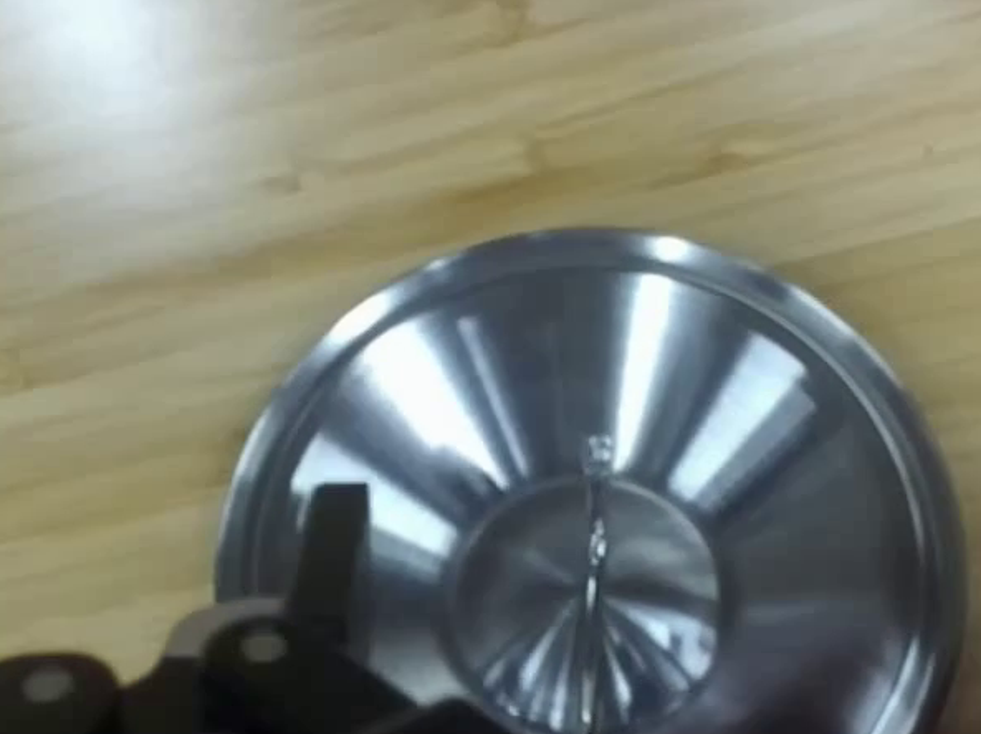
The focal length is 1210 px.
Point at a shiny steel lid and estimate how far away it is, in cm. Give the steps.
Position in the image: (626, 430)
Endpoints: (312, 352), (956, 657)
Apparent size = sqrt((956 - 312)**2 + (657 - 352)**2) = 713 px
True size ~ 12.0 cm
Depth = focal length * true size / apparent size = 1210 * 12.0 / 713 = 20.4 cm
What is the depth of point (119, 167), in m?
0.197
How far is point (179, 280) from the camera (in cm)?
20.1
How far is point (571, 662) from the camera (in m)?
0.206
